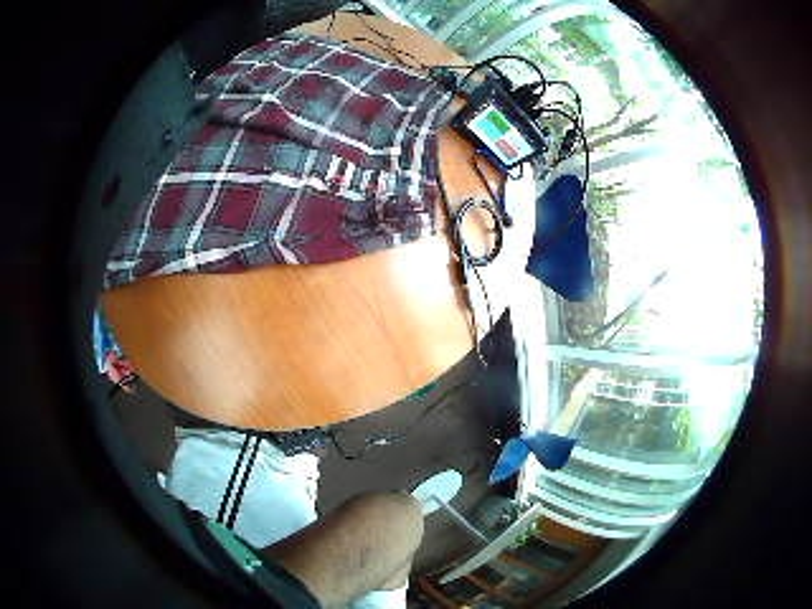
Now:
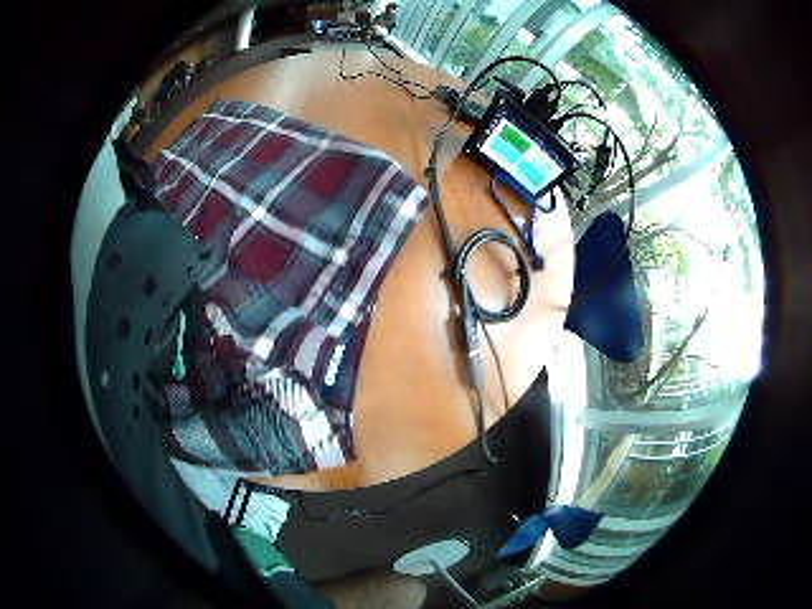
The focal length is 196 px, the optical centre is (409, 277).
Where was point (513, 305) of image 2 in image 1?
[490, 254]
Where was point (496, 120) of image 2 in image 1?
[484, 104]
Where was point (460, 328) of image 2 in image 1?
[459, 269]
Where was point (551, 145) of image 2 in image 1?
[527, 130]
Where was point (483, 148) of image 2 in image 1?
[470, 125]
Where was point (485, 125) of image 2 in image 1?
[475, 107]
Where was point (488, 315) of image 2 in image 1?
[474, 260]
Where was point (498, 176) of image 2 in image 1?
[480, 149]
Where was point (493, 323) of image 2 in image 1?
[478, 265]
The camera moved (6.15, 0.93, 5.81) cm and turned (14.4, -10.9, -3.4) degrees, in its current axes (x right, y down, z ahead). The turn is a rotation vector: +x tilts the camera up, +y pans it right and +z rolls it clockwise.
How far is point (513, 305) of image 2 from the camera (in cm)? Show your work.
Same point in image 1: (490, 254)
Lens distortion: too large to triangulate
Depth: about 19.8 cm
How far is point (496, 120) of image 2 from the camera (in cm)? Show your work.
Same point in image 1: (484, 104)
Lens distortion: too large to triangulate
Depth: about 19.3 cm
